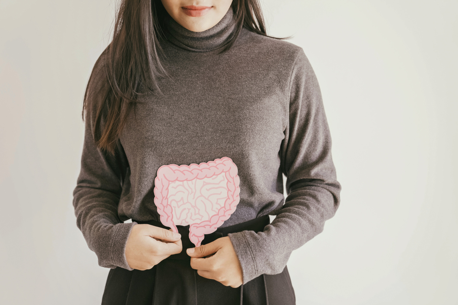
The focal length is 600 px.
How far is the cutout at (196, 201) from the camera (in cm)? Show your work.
Endpoints: (196, 163), (196, 246)
True size: about 14.4 cm
Size in the image = 246 - 163 = 83 px
Distance = focal length * true size / size in the image = 600 * 14.4 / 83 = 104.1 cm
